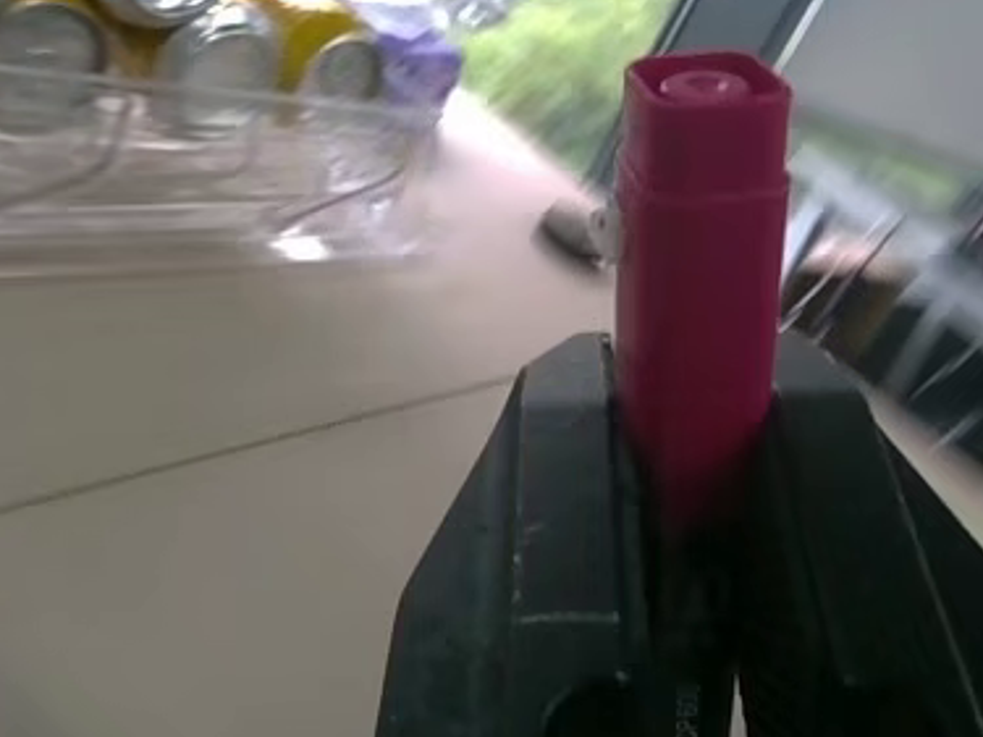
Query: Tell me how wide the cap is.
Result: 1.1 cm
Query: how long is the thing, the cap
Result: 3.3 cm
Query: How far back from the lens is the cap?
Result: 7.0 cm
